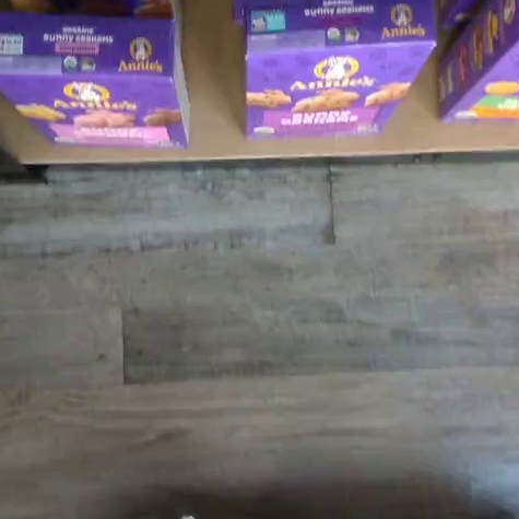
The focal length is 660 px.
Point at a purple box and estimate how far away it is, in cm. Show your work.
Location: (332, 70)
Endpoints: (247, 68), (424, 62)
Apparent size = sqrt((424 - 247)**2 + (68 - 62)**2) = 177 px
True size ~ 13.7 cm
Depth = focal length * true size / apparent size = 660 * 13.7 / 177 = 51.1 cm
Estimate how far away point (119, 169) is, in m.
0.748
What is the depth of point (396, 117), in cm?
67.7
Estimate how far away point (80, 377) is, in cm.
72.1
